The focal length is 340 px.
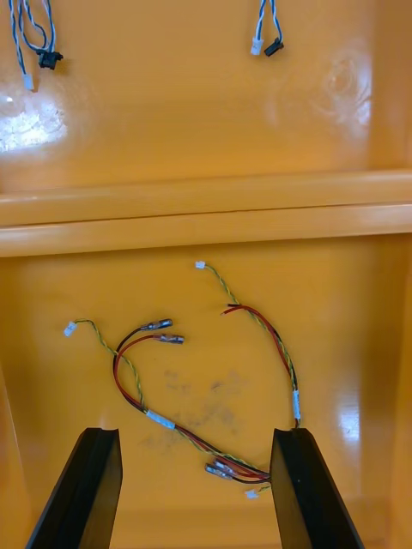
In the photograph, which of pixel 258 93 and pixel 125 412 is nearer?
pixel 258 93

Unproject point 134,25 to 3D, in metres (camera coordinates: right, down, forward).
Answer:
(-0.039, -0.150, 0.201)

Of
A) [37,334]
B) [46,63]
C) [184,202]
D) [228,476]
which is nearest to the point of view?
[184,202]

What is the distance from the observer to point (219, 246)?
231 mm

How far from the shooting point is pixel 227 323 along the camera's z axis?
24.3cm

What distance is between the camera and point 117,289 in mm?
237

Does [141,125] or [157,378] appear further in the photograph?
[157,378]

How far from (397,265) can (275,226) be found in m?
0.12

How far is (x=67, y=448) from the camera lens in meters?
0.27

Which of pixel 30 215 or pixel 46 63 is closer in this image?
pixel 30 215

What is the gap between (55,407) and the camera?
0.26 m

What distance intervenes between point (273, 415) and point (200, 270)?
127 millimetres

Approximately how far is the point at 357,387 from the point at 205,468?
0.440ft

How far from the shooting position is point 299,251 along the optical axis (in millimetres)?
232

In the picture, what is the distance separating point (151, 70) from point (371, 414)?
0.29m

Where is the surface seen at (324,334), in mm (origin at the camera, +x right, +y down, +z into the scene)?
(91, 44, 245)

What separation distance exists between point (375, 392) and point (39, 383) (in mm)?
254

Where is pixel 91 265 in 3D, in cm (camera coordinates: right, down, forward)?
(-7.4, -0.6, 23.4)

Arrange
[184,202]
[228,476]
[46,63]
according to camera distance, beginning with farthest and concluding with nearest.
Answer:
[228,476]
[46,63]
[184,202]

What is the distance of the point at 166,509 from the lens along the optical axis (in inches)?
10.95

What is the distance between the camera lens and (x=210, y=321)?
24.2 cm

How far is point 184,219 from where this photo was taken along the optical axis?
0.539 ft

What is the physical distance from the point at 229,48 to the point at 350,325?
0.20m
